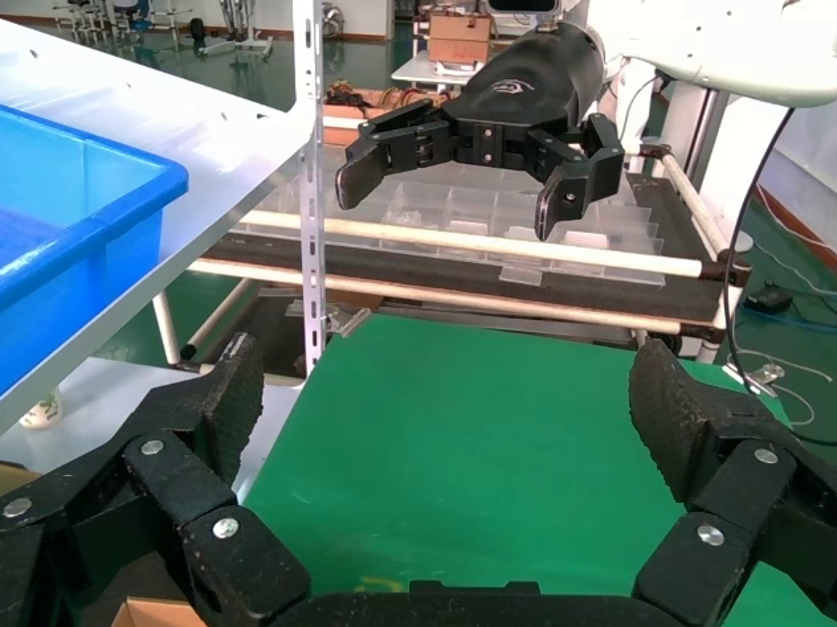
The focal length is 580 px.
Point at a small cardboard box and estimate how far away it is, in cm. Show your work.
Location: (457, 32)
Endpoints: (429, 38), (489, 40)
Apparent size = √((489 − 429)² + (40 − 38)²) = 60 px
Actual size ≈ 34.4 cm
Distance from the camera = focal length × actual size ÷ apparent size = 580 × 34.4 ÷ 60 = 332.5 cm
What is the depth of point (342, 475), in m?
0.598
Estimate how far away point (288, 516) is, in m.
0.553
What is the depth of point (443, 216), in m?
1.091
